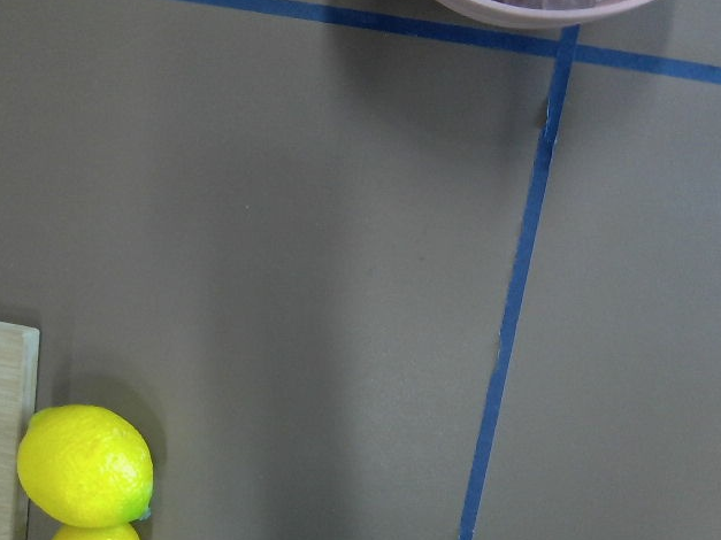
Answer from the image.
**Please tell me the depth of the spot at [340, 133] as seen from the camera. Give it in centimetres. Tell me briefly.**
It's 33.5 cm away.

**Roughly how far is the spot at [629, 317] from the spot at [186, 114] in the actual scene? Give it in centimetres. Tell me briefly.**
Straight line: 31.1 cm.

**distance from camera to the spot at [186, 114]? Give it in centimetres. Tell me briefly.**
The depth is 33.9 cm.

**So how far away from us is the spot at [503, 40] in this picture? Give it in centimetres. Tell me briefly.**
About 32.2 cm.

**Please verify whether the lens is less than 80 cm from the spot at [629, 317]. (yes/no)**
yes

